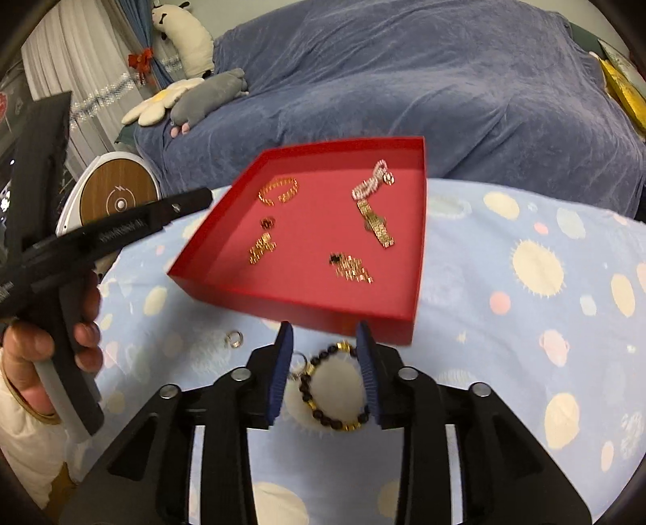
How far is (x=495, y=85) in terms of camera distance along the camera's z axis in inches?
19.52

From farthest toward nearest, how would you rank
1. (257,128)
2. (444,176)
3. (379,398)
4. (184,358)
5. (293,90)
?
(293,90), (257,128), (444,176), (184,358), (379,398)

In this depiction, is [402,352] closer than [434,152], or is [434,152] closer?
[402,352]

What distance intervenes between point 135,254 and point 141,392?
282 millimetres

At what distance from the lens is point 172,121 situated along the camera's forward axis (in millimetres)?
906

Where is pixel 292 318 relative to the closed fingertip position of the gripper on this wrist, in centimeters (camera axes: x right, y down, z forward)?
(-2.5, 0.9, 6.3)

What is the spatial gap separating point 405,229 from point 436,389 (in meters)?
0.196

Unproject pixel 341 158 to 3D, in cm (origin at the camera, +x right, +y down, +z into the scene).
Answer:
(2.5, -14.3, 32.5)

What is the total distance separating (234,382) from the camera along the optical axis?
0.232ft

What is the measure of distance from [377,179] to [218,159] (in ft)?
2.657

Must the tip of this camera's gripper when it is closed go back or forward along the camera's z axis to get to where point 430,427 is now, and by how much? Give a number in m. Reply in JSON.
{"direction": "back", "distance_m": 0.078}

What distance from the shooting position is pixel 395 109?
1.859 ft

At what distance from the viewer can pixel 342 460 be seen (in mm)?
130

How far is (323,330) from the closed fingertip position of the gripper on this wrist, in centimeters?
6.7

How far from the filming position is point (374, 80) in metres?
0.644

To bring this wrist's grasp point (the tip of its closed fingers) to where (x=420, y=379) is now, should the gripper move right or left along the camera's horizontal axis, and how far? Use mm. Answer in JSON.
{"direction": "right", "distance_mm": 31}

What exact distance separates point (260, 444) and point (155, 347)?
0.171 m

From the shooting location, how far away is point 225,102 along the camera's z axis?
0.961 m

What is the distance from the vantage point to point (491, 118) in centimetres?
47.0

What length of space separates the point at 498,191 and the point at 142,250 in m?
0.566

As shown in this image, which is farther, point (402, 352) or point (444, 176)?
point (444, 176)

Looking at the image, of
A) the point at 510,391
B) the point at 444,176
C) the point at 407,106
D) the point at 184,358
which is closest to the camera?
the point at 510,391

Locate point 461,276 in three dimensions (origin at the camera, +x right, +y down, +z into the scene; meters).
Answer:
(0.122, 0.013, 0.195)

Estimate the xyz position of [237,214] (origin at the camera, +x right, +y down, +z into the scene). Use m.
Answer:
(-0.116, -0.064, 0.319)

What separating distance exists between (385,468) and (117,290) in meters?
0.453

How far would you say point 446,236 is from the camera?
22.6 centimetres

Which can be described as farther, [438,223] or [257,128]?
[257,128]
